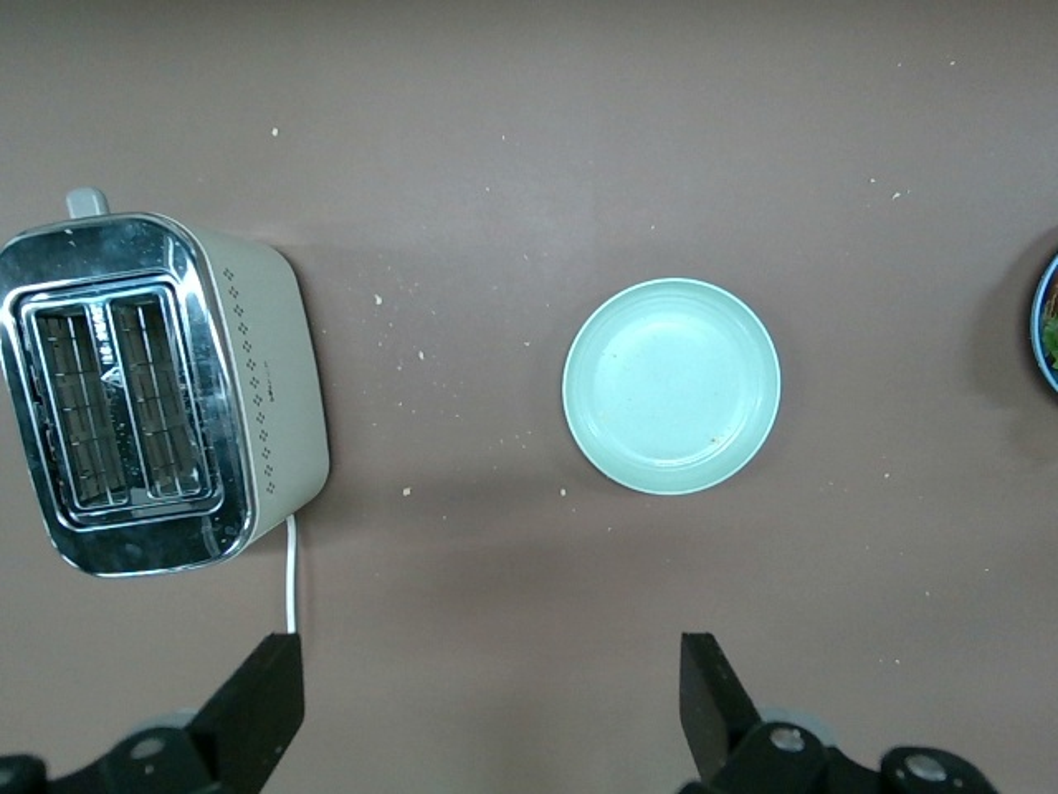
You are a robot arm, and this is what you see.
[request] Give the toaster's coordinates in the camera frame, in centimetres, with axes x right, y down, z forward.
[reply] (-26.8, -2.8, 45.5)
